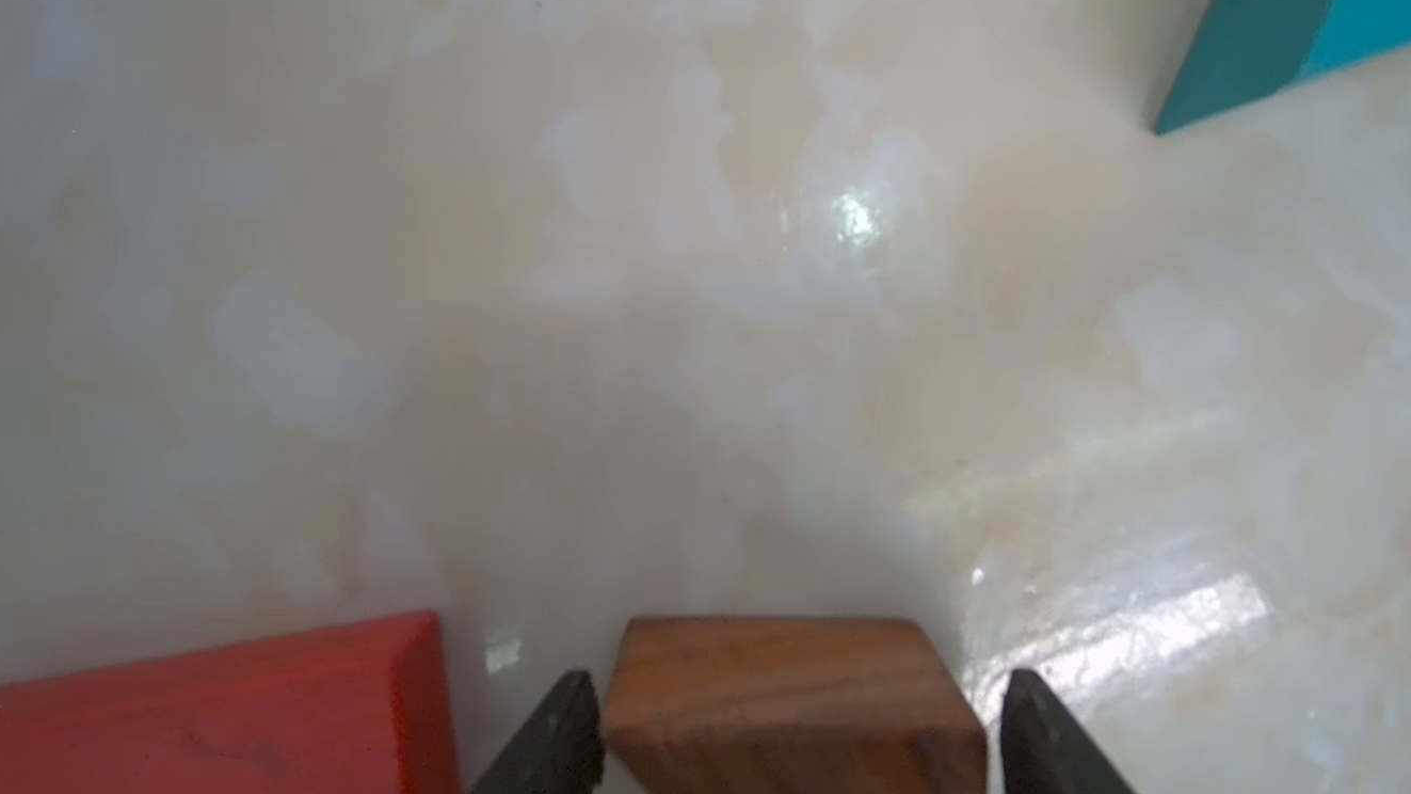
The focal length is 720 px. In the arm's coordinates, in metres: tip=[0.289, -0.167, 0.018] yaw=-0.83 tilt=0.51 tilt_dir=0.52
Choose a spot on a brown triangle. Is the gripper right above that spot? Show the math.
Brown triangle: at (787, 751)
Where the gripper would land: (806, 715)
Gap right in the picture ≈ -0.004 m
Gap up in the picture ≈ 0.005 m, ignoring height (the point only appears below the landing spot because of the viewpoint)
Picture right, in the arm's axes = (cos(yaw), sin(yaw)) = (cos(-0.83), sin(-0.83)) = (0.675, -0.738)
Picture up, in the arm's axes = (-sin(yaw), cos(yaw)) = (0.738, 0.675)
Move = gap right * picture right + gap up * picture up = -0.004 * (0.675, -0.738) + 0.005 * (0.738, 0.675) = (0.001, 0.006) m
New position = tip + move = (0.289, -0.167) + (0.001, 0.006) = (0.290, -0.161) m
Length of the move = sqrt(0.001^2 + 0.006^2) = 0.006 m
Lined up (within 0.02 m)? 0.006 < 0.02, so yes
